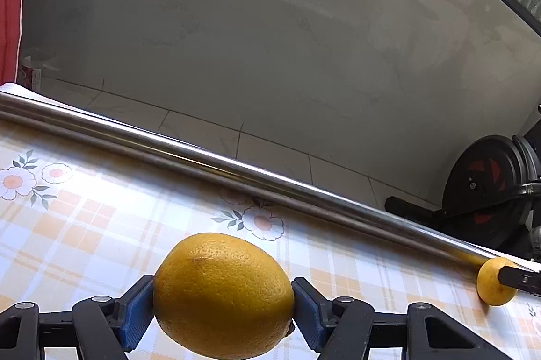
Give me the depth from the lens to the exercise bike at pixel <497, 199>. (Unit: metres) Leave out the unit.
0.924
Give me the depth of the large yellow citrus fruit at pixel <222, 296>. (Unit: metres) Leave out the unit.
0.119
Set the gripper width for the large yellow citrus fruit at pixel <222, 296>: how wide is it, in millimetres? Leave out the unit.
55
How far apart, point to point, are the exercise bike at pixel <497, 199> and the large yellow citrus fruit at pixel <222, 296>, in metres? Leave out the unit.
1.238
